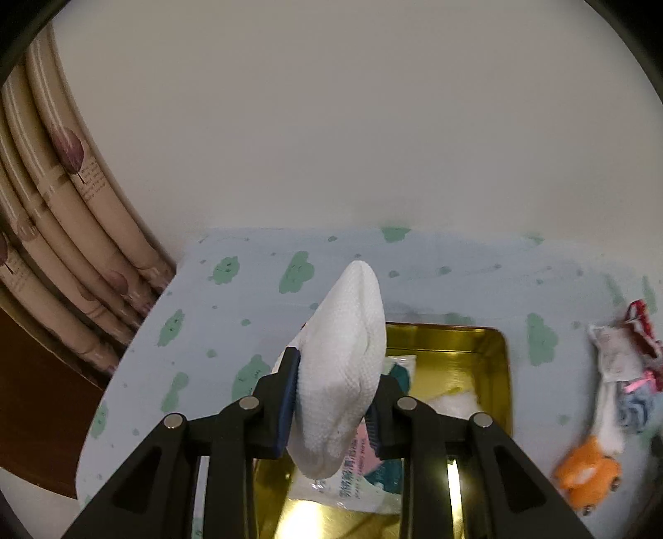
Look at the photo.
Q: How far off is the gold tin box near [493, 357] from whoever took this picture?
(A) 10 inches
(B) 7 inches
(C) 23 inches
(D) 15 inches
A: B
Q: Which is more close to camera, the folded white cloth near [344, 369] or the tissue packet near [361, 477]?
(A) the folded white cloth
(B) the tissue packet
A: A
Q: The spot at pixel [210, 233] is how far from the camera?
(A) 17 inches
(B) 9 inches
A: A
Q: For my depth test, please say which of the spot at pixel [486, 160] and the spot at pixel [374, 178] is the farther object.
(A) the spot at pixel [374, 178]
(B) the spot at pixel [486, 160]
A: A
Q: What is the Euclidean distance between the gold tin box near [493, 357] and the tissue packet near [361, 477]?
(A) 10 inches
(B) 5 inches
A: B
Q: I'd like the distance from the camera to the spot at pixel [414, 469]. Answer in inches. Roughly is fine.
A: 2 inches
